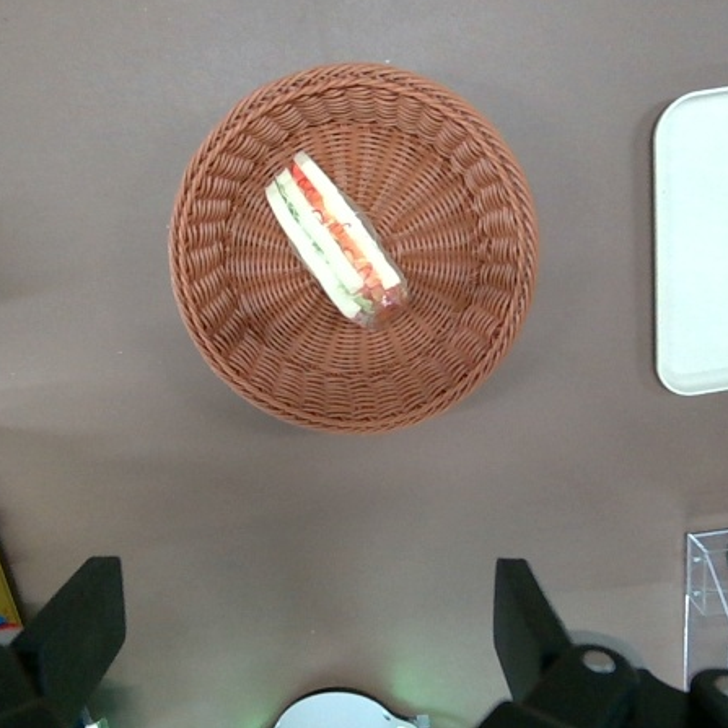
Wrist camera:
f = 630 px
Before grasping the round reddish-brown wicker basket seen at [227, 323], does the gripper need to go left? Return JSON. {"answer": true}
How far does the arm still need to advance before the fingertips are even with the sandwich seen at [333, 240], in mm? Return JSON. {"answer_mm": 313}
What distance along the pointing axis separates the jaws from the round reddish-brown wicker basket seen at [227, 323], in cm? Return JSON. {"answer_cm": 38.9}
